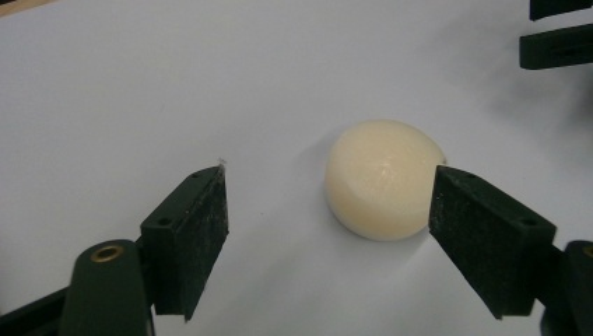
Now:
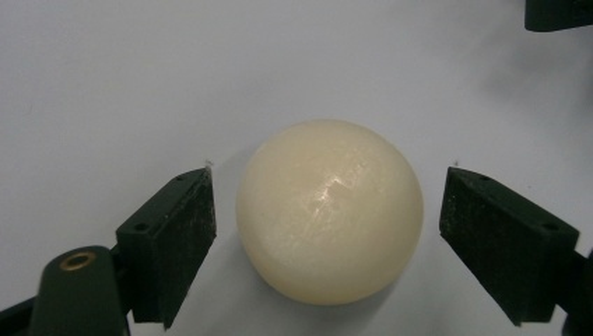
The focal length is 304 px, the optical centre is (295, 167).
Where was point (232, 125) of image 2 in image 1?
[306, 126]
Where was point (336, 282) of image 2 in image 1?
[394, 215]
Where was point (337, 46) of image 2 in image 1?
[378, 76]
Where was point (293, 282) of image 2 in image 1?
[366, 215]
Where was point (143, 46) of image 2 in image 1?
[235, 69]
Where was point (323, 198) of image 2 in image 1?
[385, 165]
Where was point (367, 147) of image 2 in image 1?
[411, 138]
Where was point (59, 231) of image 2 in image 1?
hidden
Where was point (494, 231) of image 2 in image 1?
on the gripper
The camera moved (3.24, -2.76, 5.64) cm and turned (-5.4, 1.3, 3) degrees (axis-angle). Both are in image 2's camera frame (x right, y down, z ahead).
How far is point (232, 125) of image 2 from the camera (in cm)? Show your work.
In image 1: (306, 126)
Lens distortion: small
With the camera's turn undone = (306, 126) rotated by (5.4, -1.3, -3) degrees = (296, 96)
Disparity in x = 296 - 232 = 64 px
Pixels from centre = 296 - 295 = 1 px
Depth = (focal length * move right - pixels from centre * move ahead) / disparity = (304 * 3.24 - 1 * 5.64) / 64 = (984.96 - 5.64) / 64 = 979.32 / 64 = 15.3 cm
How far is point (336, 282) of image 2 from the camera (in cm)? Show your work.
In image 1: (394, 215)
Lens distortion: small
With the camera's turn undone = (394, 215) rotated by (5.4, -1.3, -3) degrees = (387, 181)
Disparity in y = 181 - 282 = -101 px
Pixels from centre = 181 - 167 = 14 px
Depth = (focal length * move down - pixels from centre * move ahead) / disparity = (304 * (-2.76) - 14 * 5.64) / (-101) = (-839.04 - 78.96) / (-101) = -918 / (-101) = 9.1 cm
